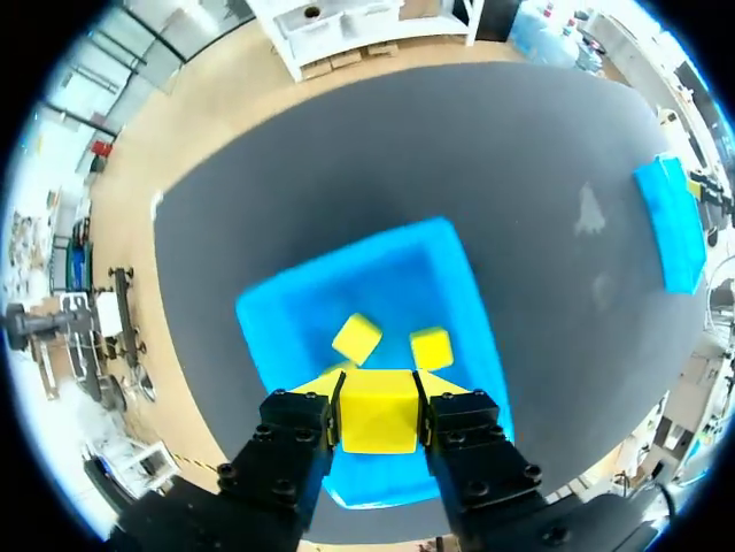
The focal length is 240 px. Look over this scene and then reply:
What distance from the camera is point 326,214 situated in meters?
0.230

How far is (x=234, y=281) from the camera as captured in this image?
238 mm

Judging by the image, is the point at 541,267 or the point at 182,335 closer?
the point at 541,267

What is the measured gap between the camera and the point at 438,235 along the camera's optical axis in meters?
0.151

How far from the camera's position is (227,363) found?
9.39 inches

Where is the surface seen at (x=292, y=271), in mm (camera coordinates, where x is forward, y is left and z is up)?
(160, 60, 6)

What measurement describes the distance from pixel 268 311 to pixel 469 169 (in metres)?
0.238

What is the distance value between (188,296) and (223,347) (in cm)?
8.7

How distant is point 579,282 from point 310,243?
30.0 centimetres

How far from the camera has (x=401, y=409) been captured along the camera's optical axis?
9.2 centimetres

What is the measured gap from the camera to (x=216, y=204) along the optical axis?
24.2 cm

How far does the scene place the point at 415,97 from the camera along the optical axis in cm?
22.3

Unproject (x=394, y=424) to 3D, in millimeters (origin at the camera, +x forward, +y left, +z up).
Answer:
(92, -7, -62)

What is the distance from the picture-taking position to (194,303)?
24.3 centimetres

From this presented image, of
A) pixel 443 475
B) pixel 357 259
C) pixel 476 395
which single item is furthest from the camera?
pixel 357 259

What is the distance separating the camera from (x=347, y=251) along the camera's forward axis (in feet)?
0.513

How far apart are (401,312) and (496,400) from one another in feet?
0.378

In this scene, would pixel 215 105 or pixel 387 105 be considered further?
pixel 215 105

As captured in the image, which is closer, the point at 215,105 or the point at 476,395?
the point at 476,395

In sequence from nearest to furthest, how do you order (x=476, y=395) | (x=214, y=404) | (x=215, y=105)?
1. (x=476, y=395)
2. (x=214, y=404)
3. (x=215, y=105)

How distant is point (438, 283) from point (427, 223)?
0.079 metres

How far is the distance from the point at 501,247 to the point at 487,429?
189mm

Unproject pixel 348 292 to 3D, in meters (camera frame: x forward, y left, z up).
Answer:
(0.224, 0.028, -0.011)
